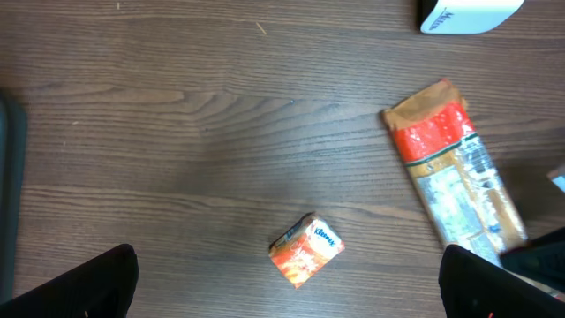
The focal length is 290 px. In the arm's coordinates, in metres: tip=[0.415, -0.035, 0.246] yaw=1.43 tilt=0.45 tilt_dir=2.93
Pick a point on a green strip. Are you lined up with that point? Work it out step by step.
Green strip: at (473, 135)
Spot straight below the gripper: (276, 187)
Gap right in the picture ≈ 0.225 m
Gap up in the picture ≈ 0.063 m
Picture right, in the arm's axes = (cos(yaw), sin(yaw)) = (cos(1.43), sin(1.43)) = (0.140, 0.990)
Picture up, in the arm's axes = (-sin(yaw), cos(yaw)) = (-0.990, 0.140)
Move = gap right * picture right + gap up * picture up = 0.225 * (0.140, 0.990) + 0.063 * (-0.990, 0.140) = (-0.031, 0.232) m
Goal = tip + move = (0.415, -0.035) + (-0.031, 0.232) = (0.384, 0.197) m
Length of the move = sqrt((-0.031)^2 + 0.232^2) = 0.234 m
Lined up (within 0.02 m)? 0.234 >= 0.02, so no
